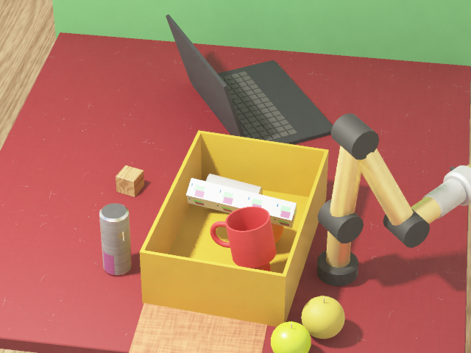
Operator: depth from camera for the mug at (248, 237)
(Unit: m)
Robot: 2.30 m
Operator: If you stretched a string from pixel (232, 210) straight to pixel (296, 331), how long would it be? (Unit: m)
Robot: 0.30 m
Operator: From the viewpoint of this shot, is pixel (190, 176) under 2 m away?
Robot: No
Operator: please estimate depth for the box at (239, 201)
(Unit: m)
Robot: 2.40 m
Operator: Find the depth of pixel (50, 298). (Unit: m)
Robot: 2.37 m
